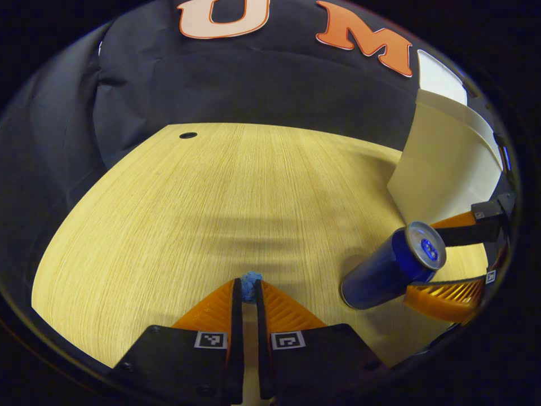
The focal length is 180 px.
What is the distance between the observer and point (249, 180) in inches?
12.45

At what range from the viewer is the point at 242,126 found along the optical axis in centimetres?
52.9

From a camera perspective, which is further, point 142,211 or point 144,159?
point 144,159

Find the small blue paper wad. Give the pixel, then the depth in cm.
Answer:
[250, 279], 13.7 cm

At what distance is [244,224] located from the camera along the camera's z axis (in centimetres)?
24.0

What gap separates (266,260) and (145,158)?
1.236 feet

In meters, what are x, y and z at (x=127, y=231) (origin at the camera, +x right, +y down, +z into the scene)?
(-0.199, 0.046, 0.192)

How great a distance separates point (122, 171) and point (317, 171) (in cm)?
43.6

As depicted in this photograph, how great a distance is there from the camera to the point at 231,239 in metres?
0.218

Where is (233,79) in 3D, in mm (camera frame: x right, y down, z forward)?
(-95, -420, 414)

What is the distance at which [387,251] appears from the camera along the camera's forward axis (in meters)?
0.131

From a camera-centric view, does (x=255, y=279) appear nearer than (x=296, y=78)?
Yes

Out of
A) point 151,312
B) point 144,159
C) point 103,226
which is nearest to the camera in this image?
point 151,312

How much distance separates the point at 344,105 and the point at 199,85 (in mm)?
471

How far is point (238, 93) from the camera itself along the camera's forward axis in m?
0.456

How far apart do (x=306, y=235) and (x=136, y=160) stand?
41.1cm

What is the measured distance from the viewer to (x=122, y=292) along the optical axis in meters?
0.127

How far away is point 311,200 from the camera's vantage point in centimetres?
30.7
